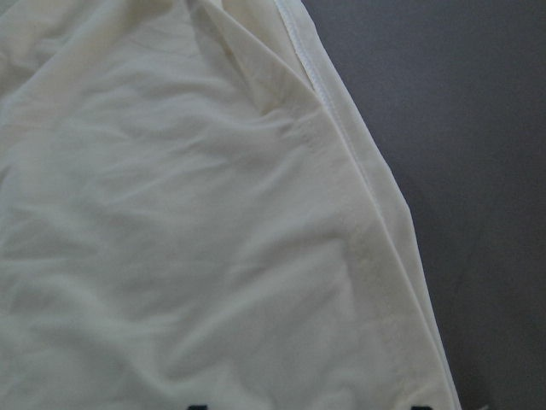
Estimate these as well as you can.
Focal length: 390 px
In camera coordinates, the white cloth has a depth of 8.7 inches.
